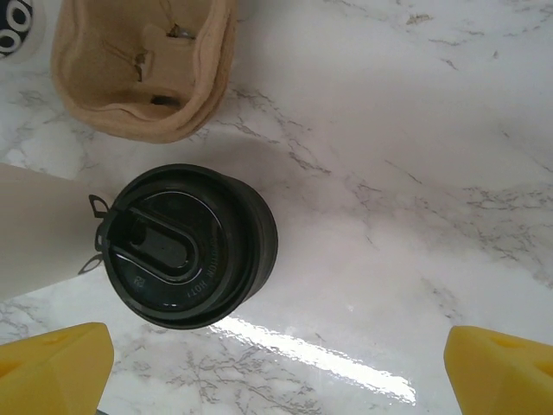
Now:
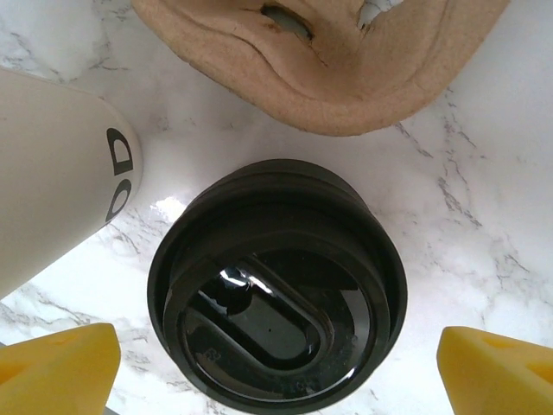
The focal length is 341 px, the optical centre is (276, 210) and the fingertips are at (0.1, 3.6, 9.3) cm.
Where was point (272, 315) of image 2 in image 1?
[161, 238]
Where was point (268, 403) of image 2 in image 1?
[184, 308]
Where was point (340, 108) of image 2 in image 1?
[167, 119]
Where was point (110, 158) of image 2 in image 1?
[91, 209]
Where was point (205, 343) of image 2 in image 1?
[133, 273]
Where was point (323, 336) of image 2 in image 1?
[194, 242]
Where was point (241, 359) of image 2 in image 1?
[155, 277]
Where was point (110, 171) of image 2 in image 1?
[90, 214]
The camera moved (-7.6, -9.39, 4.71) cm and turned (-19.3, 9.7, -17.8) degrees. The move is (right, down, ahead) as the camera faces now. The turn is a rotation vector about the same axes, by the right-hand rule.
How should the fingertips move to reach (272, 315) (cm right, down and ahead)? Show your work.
Same point in image 1: (161, 238)
Lens distortion: small
Corrected for the turn = (161, 238) rotated by (19.3, -9.7, 17.8) degrees = (100, 68)
Disparity in y = 68 − 315 = -247 px
Pixels from centre = 68 − 210 = -142 px
Depth = (focal length × move down − pixels from centre × move ahead) / disparity = (341 × (-9.39) − (-142) × 4.71) / (-247) = (-3201.99 − (-668.82)) / (-247) = -2533.17 / (-247) = 10.3 cm
Right of the camera = (x − centre x) × depth / focal length = (272 − 276) × 10.3 / 341 = -0.1 cm
Down from the camera = (y − centre y) × depth / focal length = (315 − 210) × 10.3 / 341 = 3.2 cm
Offset = (right, down, depth) − fingertips = (-0.1, 3.2, 10.3) − (0.1, 3.6, 9.3) = (-0.2, -0.4, 1.0) cm
Between the fingers? maybe
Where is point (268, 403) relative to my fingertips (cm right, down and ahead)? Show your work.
Same point in image 1: (184, 308)
Lens distortion: small
Corrected for the turn = (184, 308) rotated by (19.3, -9.7, 17.8) degrees = (113, 151)
Disparity in y = 151 − 403 = -252 px
Pixels from centre = 151 − 210 = -59 px
Depth = (focal length × move down − pixels from centre × move ahead) / disparity = (341 × (-9.39) − (-59) × 4.71) / (-252) = (-3201.99 − (-277.89)) / (-252) = -2924.1 / (-252) = 11.6 cm
Right of the camera = (x − centre x) × depth / focal length = (268 − 276) × 11.6 / 341 = -0.3 cm
Down from the camera = (y − centre y) × depth / focal length = (403 − 210) × 11.6 / 341 = 6.6 cm
Offset = (right, down, depth) − fingertips = (-0.3, 6.6, 11.6) − (0.1, 3.6, 9.3) = (-0.4, 3.0, 2.3) cm
Between the fingers? no
